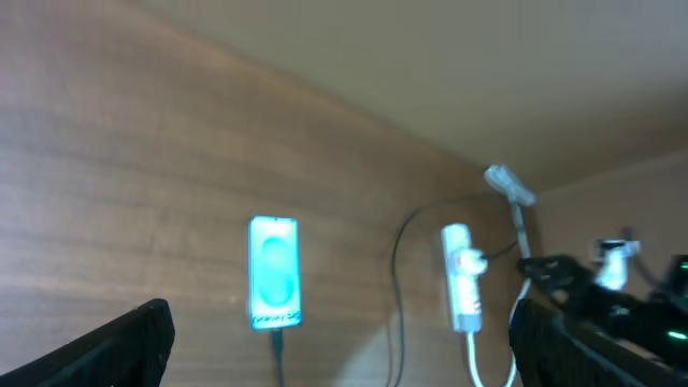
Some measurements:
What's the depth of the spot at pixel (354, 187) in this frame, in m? 0.606 m
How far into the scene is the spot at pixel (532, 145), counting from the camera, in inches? 30.9 in
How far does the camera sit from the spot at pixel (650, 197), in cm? 77.3 cm
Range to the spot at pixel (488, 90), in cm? 62.3 cm
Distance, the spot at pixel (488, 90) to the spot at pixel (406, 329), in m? 0.440 m
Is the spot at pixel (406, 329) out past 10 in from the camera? Yes
